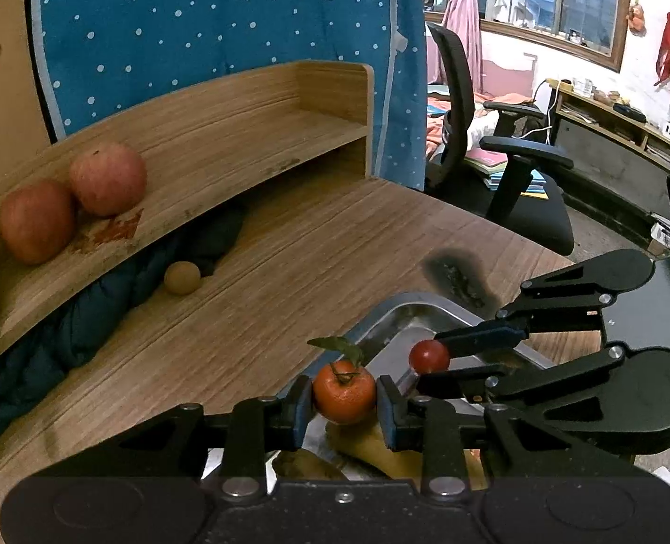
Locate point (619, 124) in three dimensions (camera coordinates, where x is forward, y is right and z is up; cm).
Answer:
(133.6, 154.2, 86.0)

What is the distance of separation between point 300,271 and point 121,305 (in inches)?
5.89

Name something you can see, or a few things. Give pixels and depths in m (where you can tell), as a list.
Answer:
- green leaf (350, 348)
- brown wooden worktop (270, 277): 0.287 m

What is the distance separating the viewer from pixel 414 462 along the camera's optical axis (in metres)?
0.137

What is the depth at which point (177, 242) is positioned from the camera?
27.7cm

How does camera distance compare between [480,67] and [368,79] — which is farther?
[480,67]

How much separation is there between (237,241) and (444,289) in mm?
191

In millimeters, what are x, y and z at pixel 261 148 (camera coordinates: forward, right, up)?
(327, -72, 122)

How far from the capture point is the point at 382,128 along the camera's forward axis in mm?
509

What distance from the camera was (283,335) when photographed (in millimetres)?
243

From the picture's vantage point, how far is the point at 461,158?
887 millimetres

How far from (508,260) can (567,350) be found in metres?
0.105

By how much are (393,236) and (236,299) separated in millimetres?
153

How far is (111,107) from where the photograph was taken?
0.869 feet

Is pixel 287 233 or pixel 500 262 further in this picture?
pixel 287 233

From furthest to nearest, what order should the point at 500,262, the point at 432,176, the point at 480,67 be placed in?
1. the point at 480,67
2. the point at 432,176
3. the point at 500,262

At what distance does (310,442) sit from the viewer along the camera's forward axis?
0.179 metres

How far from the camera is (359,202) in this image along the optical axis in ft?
1.226
